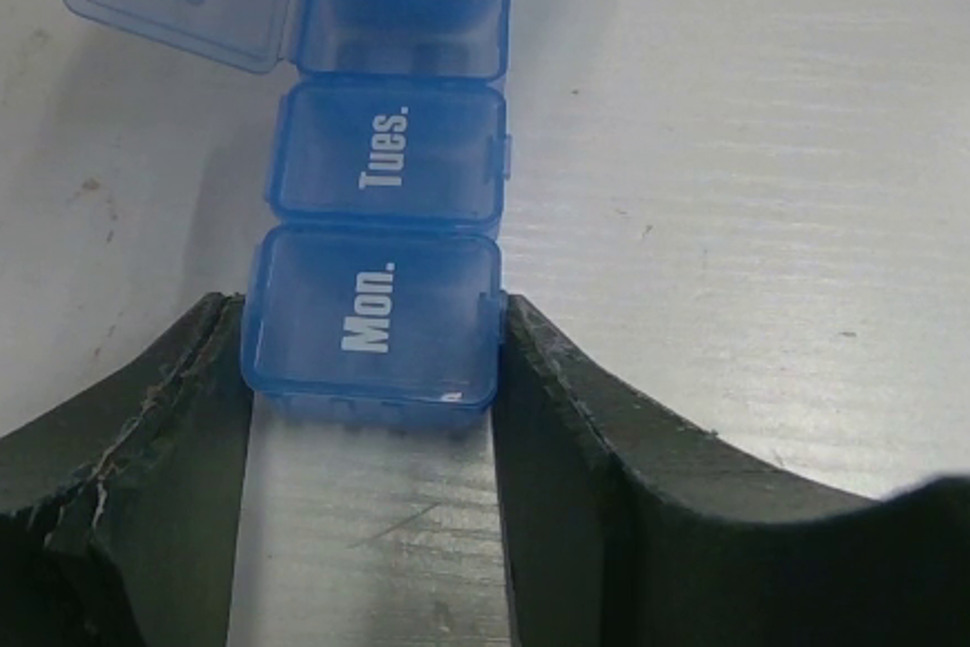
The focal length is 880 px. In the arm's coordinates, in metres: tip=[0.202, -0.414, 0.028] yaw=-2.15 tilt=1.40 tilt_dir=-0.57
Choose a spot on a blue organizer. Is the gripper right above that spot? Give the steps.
Blue organizer: pixel (375, 291)
Where the gripper would land: (373, 317)
Offset right in the picture ≈ 0.002 m
Offset up in the picture ≈ -0.003 m
Picture right, in the arm's axes = (cos(yaw), sin(yaw)) = (cos(-2.15), sin(-2.15)) = (-0.547, -0.837)
Picture up, in the arm's axes = (-sin(yaw), cos(yaw)) = (0.837, -0.547)
Move = offset right × picture right + offset up × picture up = 0.002 × (-0.547, -0.837) + (-0.003) × (0.837, -0.547) = (-0.004, 0.000) m
Target = tip + move = (0.202, -0.414) + (-0.004, 0.000) = (0.198, -0.414) m
Distance to move = √((-0.004)² + 0.000²) = 0.004 m
Lined up (within 0.02 m)? 0.004 < 0.02, so yes
